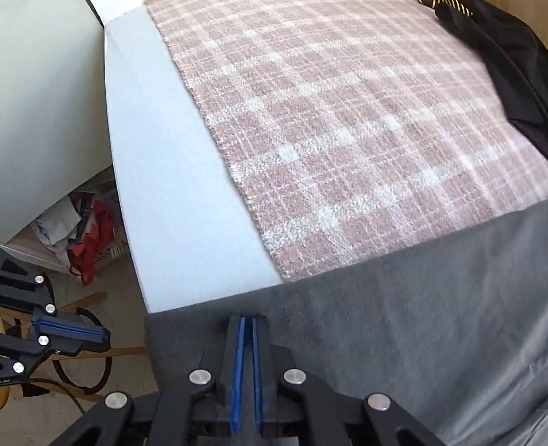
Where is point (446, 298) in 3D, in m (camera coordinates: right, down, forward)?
(0.105, 0.041, 0.136)

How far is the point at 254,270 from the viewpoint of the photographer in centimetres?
15.1

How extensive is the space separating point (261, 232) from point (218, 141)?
0.077 m

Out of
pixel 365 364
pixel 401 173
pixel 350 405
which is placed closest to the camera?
pixel 350 405

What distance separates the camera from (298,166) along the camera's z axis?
0.176 metres

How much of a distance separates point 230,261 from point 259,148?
8.0 cm

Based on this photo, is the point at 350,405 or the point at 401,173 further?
the point at 401,173

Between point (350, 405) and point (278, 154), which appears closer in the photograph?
point (350, 405)

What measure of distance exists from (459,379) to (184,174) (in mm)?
225

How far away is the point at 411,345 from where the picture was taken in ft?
0.418

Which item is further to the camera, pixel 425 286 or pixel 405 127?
pixel 405 127

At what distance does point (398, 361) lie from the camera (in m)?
0.125

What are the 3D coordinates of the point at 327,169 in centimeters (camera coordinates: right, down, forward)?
(3.6, -3.6, 17.5)

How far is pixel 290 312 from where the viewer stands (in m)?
0.133

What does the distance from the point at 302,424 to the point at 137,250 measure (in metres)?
0.140

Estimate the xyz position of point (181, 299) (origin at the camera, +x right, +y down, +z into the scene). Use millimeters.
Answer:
(-52, 43, 144)

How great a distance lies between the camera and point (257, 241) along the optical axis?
15.8 centimetres

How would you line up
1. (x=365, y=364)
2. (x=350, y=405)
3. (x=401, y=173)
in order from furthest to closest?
(x=401, y=173), (x=365, y=364), (x=350, y=405)

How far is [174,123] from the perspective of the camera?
197 millimetres

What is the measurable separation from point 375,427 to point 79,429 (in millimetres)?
84

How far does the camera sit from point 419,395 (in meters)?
0.117

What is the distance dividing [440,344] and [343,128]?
0.158 metres

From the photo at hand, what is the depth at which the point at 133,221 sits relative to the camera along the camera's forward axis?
0.164 m
